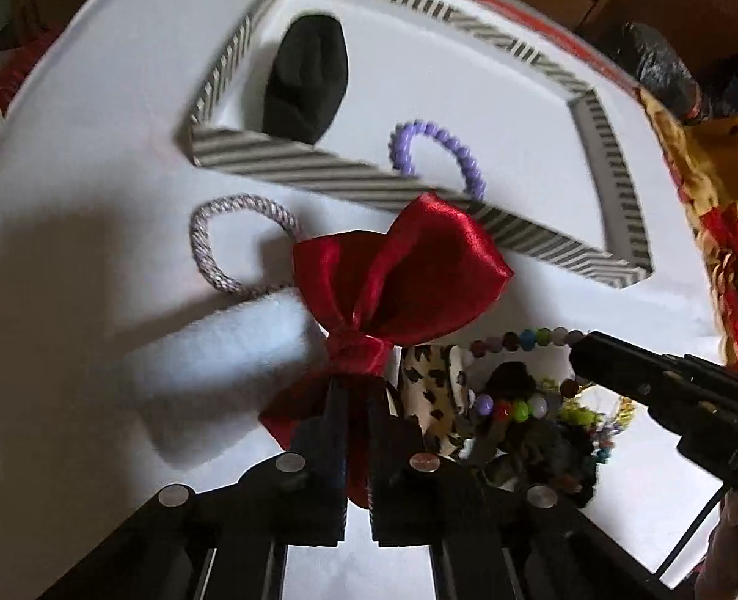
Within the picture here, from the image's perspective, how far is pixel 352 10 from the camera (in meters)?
0.261

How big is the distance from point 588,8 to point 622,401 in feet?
3.391

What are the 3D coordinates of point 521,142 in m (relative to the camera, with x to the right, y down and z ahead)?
(0.127, -0.129, 0.274)

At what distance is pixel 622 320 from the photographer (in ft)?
0.856

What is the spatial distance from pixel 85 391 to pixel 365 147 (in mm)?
203

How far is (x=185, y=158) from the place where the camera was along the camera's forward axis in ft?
0.581

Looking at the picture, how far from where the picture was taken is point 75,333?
0.135 m

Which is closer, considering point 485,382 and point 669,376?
point 669,376

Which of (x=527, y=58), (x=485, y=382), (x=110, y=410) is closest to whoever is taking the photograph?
(x=110, y=410)

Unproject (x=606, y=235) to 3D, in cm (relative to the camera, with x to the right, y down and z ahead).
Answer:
(21.0, -5.5, 28.0)

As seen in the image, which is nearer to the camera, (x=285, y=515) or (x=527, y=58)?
(x=285, y=515)

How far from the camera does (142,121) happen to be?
17.4 cm

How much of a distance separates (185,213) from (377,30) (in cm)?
23.1

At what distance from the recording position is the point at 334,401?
4.30 inches

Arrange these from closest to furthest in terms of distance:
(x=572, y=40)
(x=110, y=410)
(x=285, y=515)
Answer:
(x=285, y=515) → (x=110, y=410) → (x=572, y=40)

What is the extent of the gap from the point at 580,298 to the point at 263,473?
25.1 cm

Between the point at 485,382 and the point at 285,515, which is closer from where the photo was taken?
the point at 285,515

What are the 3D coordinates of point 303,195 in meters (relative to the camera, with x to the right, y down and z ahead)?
(-0.035, -0.056, 0.194)

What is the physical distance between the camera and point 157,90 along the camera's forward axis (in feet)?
0.599

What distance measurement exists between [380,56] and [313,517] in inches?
11.72

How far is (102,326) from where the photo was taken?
0.141 m

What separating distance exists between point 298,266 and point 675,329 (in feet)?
1.267

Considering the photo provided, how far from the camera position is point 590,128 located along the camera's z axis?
0.312m
